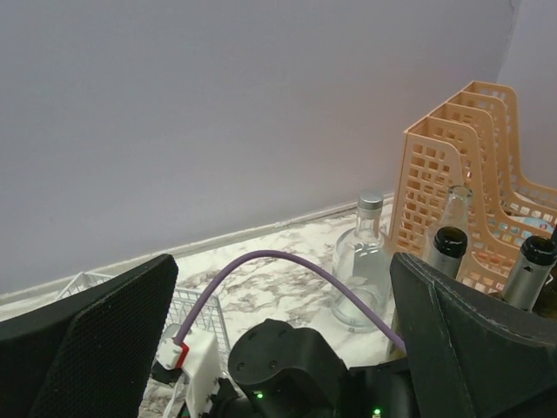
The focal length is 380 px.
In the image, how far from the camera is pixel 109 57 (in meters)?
0.571

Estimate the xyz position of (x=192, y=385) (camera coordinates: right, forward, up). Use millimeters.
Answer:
(-70, 309, -144)

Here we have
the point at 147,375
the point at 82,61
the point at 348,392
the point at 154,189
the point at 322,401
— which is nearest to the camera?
the point at 147,375

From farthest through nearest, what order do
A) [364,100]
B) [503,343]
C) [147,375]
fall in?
[364,100] > [147,375] > [503,343]

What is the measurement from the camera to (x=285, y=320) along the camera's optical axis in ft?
2.046

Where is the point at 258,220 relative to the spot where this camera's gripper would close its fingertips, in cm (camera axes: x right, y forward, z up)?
(-4.3, 68.2, -0.5)

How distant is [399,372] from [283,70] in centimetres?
54.3

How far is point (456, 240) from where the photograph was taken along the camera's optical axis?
1.070 ft

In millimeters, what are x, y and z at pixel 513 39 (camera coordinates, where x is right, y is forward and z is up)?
(521, 801, 375)

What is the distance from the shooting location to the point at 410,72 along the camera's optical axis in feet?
2.500

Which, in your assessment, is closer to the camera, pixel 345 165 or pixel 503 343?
pixel 503 343

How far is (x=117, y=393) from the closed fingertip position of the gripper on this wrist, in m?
0.071

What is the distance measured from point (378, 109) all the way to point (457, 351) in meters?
0.754

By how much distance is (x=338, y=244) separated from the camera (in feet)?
1.819

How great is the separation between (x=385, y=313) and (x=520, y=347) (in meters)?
0.587

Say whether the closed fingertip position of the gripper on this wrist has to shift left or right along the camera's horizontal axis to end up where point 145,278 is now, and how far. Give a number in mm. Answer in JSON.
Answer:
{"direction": "left", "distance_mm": 44}

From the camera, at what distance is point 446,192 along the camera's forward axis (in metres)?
0.555

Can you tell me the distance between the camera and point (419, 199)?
1.955 feet

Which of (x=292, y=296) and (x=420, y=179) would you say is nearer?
(x=420, y=179)

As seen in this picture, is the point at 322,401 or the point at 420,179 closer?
the point at 322,401

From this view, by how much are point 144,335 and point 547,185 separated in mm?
944

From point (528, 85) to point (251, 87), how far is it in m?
0.613

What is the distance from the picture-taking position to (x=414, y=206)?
605mm

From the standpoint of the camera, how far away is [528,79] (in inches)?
31.09

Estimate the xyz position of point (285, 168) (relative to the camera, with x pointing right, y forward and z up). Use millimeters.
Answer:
(15, 782, 83)

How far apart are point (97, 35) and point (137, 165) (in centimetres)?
21.0

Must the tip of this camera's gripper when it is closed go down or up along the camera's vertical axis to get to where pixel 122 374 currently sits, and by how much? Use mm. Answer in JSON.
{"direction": "down", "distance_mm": 25}
